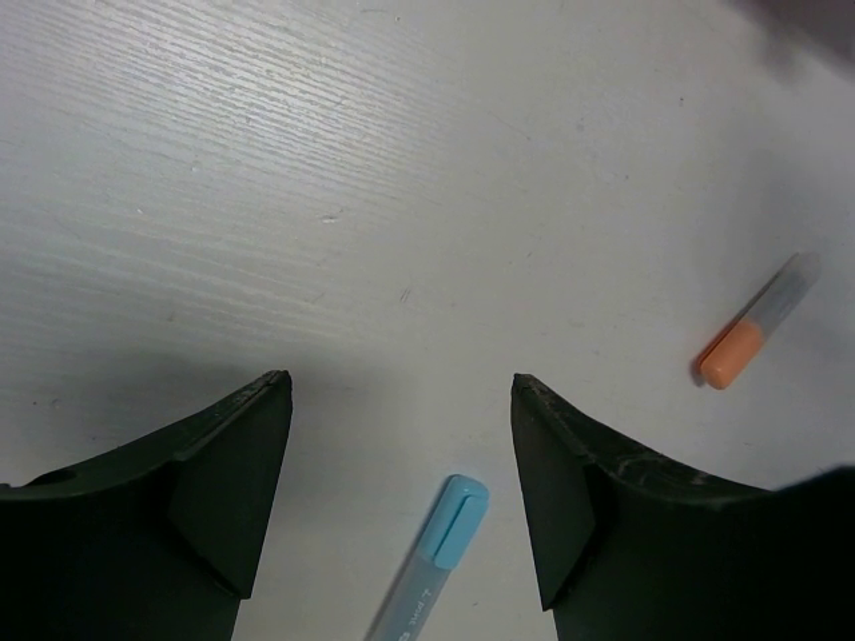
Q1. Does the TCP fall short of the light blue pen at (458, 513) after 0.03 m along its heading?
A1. no

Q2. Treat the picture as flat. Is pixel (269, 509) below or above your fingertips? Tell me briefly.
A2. Pixel (269, 509) appears below the fingertips in the picture.

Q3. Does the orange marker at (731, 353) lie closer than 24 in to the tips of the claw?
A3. yes

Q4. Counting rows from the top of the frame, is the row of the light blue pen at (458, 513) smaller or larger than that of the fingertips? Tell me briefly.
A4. The row number is larger for the light blue pen at (458, 513).

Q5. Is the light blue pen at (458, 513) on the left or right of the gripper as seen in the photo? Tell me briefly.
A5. Relative to my fingers, the light blue pen at (458, 513) is on my right.

